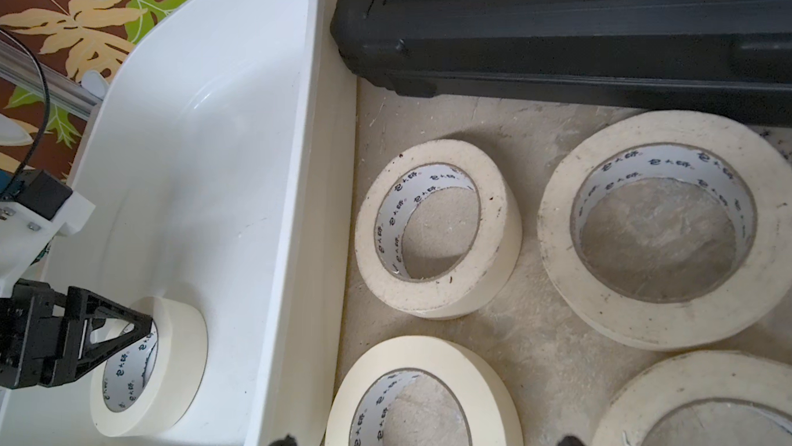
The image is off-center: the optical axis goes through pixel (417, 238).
- With axes x right, y down, z forward, give the vector in mm that goes from the camera to the roll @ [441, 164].
= (15, -47, 273)
